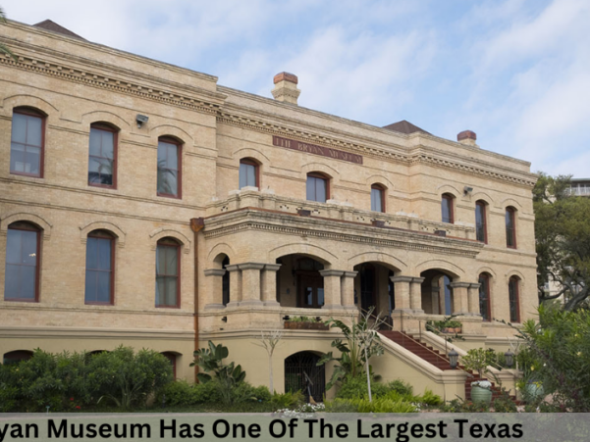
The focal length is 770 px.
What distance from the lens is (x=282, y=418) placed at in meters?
17.8

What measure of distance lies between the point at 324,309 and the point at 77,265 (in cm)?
802

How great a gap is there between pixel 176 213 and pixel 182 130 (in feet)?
9.40

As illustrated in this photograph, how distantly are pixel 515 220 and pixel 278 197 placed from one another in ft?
54.3

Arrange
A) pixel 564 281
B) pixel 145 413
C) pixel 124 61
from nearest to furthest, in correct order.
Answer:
1. pixel 145 413
2. pixel 124 61
3. pixel 564 281

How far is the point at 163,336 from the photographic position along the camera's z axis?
79.1 feet

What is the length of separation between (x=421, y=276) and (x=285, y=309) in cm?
778

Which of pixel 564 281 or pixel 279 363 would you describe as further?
pixel 564 281

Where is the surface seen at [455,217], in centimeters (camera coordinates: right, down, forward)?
(707, -17, 3450)

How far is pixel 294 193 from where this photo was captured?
2921 cm

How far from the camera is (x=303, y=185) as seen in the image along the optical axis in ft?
97.1

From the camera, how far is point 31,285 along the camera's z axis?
22.4 meters

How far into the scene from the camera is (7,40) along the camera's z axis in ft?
73.9

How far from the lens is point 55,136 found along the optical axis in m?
23.4

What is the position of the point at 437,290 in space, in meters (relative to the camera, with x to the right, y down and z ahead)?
(5.90, 2.90, 32.48)

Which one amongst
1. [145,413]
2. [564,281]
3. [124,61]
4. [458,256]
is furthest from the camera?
[564,281]

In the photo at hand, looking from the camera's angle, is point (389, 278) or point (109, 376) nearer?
point (109, 376)

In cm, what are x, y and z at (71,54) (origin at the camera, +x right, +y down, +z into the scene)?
(-693, -517, 2375)

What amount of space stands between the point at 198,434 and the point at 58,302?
8628 mm

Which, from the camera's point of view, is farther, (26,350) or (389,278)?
(389,278)

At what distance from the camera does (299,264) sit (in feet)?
95.1

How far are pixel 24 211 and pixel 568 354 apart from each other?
57.9ft

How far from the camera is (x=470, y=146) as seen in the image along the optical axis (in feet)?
119
